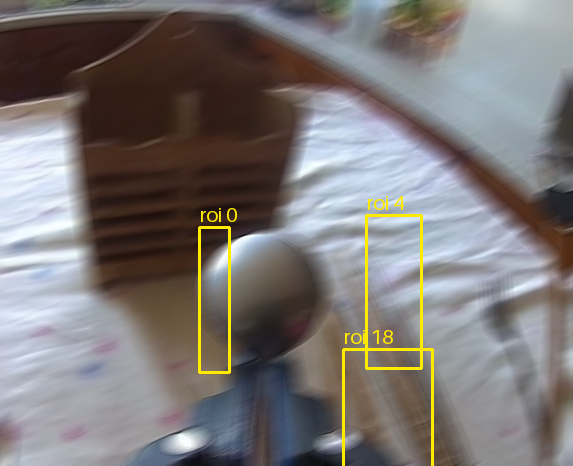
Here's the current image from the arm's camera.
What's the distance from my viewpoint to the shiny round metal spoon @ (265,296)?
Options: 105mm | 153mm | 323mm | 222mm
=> 105mm
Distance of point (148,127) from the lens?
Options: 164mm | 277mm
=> 277mm
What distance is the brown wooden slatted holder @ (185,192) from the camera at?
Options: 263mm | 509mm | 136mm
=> 263mm
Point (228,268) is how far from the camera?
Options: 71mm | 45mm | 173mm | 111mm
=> 111mm
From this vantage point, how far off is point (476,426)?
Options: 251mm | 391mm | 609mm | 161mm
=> 251mm
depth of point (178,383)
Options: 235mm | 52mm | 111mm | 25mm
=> 235mm
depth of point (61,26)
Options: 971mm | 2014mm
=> 971mm
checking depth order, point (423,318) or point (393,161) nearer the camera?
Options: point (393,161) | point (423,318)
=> point (423,318)
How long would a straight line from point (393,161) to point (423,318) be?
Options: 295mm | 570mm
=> 295mm
